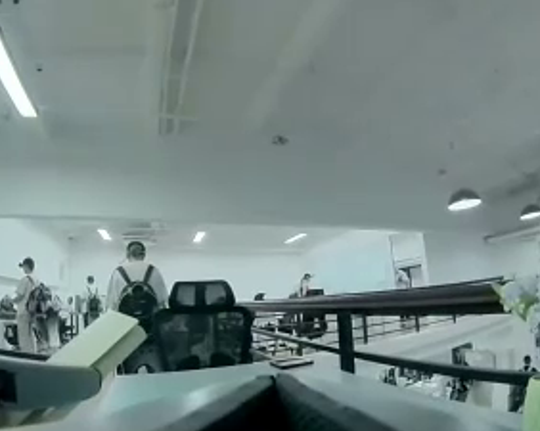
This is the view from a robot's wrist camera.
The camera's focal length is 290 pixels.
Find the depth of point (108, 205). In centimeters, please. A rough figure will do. ~341 centimeters.
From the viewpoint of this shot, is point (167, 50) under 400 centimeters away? Yes.
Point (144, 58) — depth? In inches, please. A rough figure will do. ~104 inches.
